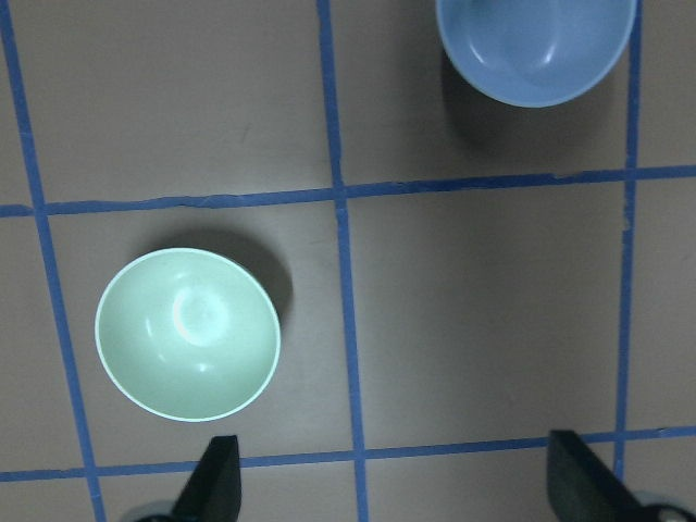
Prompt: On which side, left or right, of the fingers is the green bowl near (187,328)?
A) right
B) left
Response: B

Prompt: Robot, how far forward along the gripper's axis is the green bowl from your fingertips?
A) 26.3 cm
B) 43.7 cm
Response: A

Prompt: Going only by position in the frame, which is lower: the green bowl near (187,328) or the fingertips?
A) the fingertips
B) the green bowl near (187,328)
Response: A

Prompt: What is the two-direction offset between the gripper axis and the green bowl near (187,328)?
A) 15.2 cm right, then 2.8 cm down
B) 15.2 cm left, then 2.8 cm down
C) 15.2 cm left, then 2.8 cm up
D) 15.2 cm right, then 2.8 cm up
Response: B

